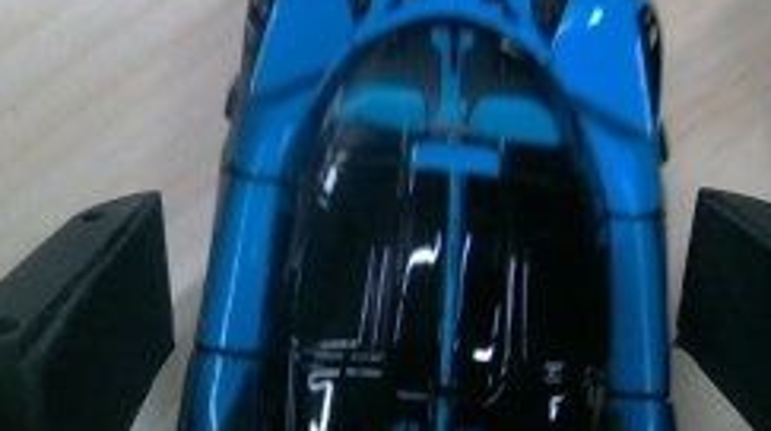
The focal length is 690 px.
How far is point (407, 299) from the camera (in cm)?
7.1
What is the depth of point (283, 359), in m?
0.072
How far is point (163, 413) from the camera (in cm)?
10.1
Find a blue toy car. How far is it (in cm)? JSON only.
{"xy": [426, 410], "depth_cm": 7.3}
